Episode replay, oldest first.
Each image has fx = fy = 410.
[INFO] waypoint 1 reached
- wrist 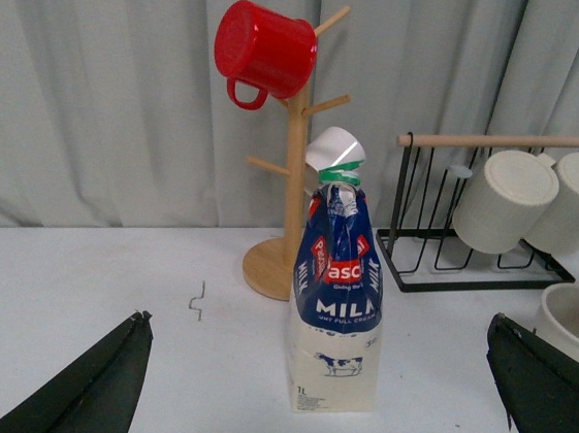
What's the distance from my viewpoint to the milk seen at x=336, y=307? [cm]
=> 29.2 cm.
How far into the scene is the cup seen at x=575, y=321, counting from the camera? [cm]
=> 40.7 cm.
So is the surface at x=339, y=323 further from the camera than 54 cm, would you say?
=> No.
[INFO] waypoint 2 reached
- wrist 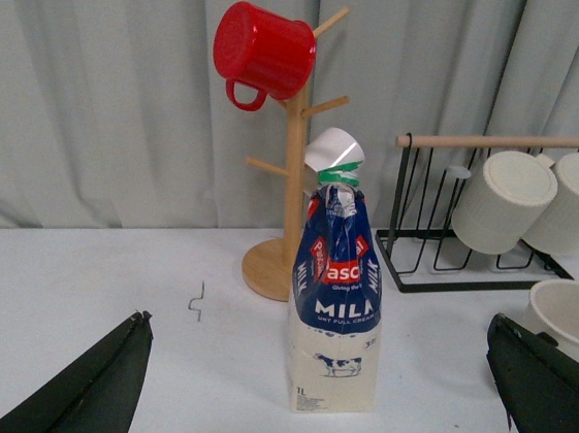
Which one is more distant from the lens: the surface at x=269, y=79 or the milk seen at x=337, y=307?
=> The surface at x=269, y=79.
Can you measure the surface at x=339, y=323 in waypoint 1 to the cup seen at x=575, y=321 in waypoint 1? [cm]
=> 27.0 cm.
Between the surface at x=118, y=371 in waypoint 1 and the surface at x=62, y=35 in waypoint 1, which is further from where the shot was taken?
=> The surface at x=62, y=35 in waypoint 1.
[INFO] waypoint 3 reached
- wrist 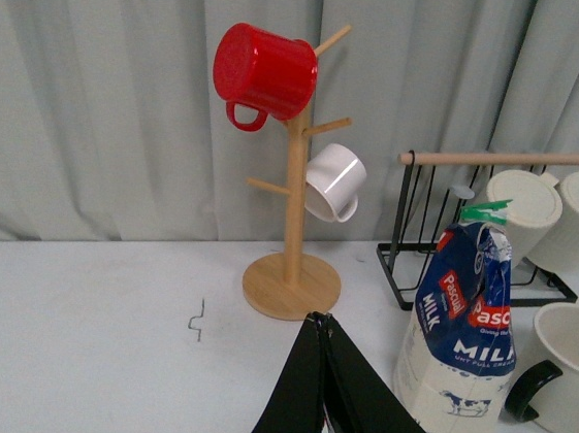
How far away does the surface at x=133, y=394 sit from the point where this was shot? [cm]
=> 38.9 cm.
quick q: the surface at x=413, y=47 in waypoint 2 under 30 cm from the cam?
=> No.
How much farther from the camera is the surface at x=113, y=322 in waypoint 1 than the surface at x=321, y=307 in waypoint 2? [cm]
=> 15.3 cm.
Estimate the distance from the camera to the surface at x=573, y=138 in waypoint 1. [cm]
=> 50.1 cm.
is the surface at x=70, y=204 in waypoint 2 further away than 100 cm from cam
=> No.
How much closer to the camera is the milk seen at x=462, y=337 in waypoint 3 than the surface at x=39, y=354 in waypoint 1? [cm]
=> 12.8 cm.
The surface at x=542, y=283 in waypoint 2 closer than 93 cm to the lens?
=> Yes.
